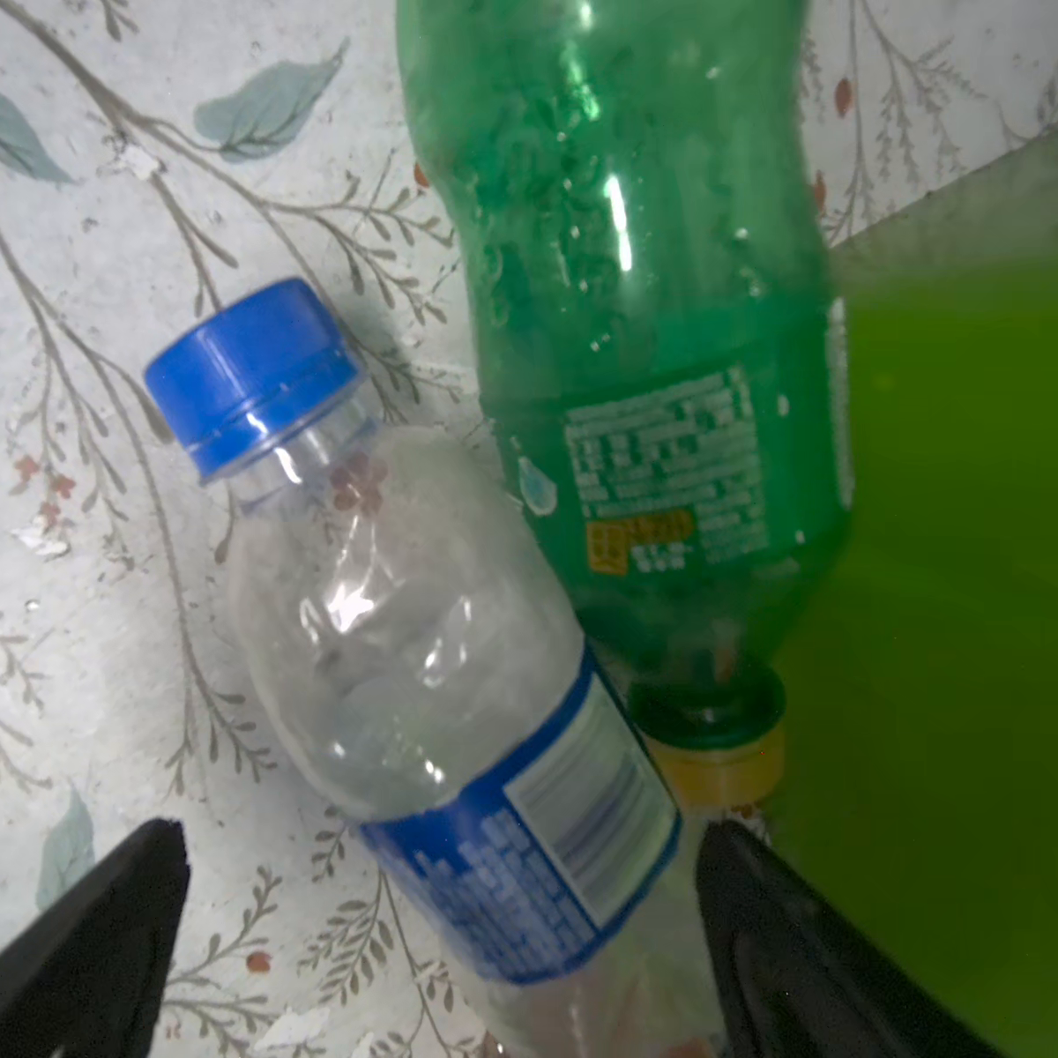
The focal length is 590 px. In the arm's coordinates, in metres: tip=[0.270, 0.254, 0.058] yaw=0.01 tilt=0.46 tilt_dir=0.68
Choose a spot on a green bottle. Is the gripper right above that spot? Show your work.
Green bottle: pixel (629, 320)
Where the gripper would land: (439, 853)
Error right in the image: about 0.026 m
Error up in the image: about 0.077 m
Image right, in the arm's axes = (cos(yaw), sin(yaw)) = (cos(0.01), sin(0.01)) = (1.000, 0.010)
Image up, in the arm's axes = (-sin(yaw), cos(yaw)) = (-0.010, 1.000)
Move = error right * image right + error up * image up = 0.026 * (1.000, 0.010) + 0.077 * (-0.010, 1.000) = (0.025, 0.077) m
New position = tip + move = (0.270, 0.254) + (0.025, 0.077) = (0.295, 0.331) m
Length of the move = sqrt(0.025^2 + 0.077^2) = 0.081 m
Lined up (within 0.02 m)? 0.081 >= 0.02, so no
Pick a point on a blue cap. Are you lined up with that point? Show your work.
Blue cap: pixel (252, 367)
Where the gripper would land: (439, 853)
Error right in the image: about -0.023 m
Error up in the image: about 0.071 m
Image right, in the arm's axes = (cos(yaw), sin(yaw)) = (cos(0.01), sin(0.01)) = (1.000, 0.010)
Image up, in the arm's axes = (-sin(yaw), cos(yaw)) = (-0.010, 1.000)
Move = error right * image right + error up * image up = -0.023 * (1.000, 0.010) + 0.071 * (-0.010, 1.000) = (-0.024, 0.071) m
New position = tip + move = (0.270, 0.254) + (-0.024, 0.071) = (0.246, 0.325) m
Length of the move = sqrt((-0.024)^2 + 0.071^2) = 0.075 m
Lined up (within 0.02 m)? 0.075 >= 0.02, so no
